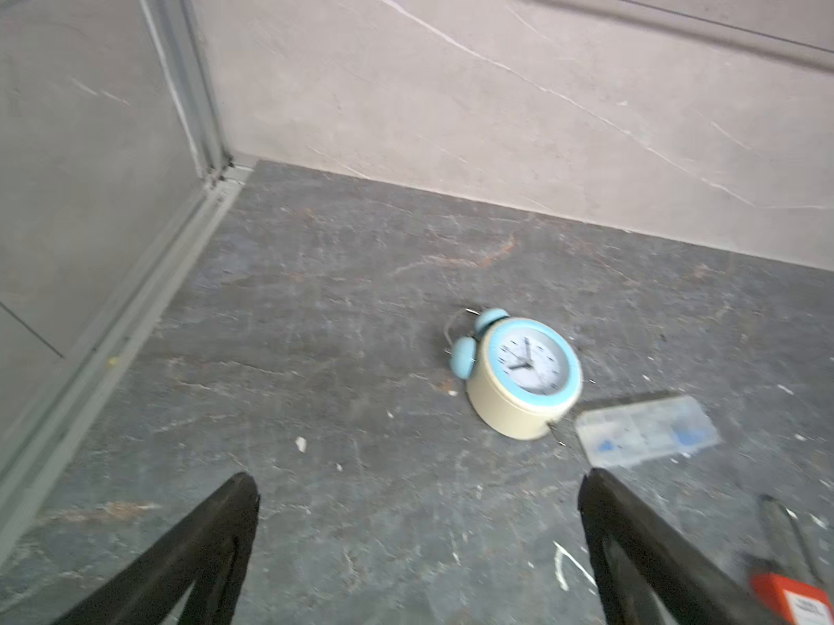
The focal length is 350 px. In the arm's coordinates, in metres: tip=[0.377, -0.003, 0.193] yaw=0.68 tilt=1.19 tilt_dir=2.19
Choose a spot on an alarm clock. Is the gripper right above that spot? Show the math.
Alarm clock: pixel (516, 363)
Where the gripper would land: (377, 575)
Error right in the image ≈ 0.100 m
Error up in the image ≈ 0.124 m
Image right, in the arm's axes = (cos(yaw), sin(yaw)) = (cos(0.68), sin(0.68)) = (0.778, 0.629)
Image up, in the arm's axes = (-sin(yaw), cos(yaw)) = (-0.629, 0.778)
Move = error right * image right + error up * image up = 0.100 * (0.778, 0.629) + 0.124 * (-0.629, 0.778) = (0.000, 0.159) m
Target = tip + move = (0.377, -0.003) + (0.000, 0.159) = (0.377, 0.156) m
Distance to move = sqrt(0.000^2 + 0.159^2) = 0.159 m
Lined up (within 0.02 m)? 0.159 >= 0.02, so no
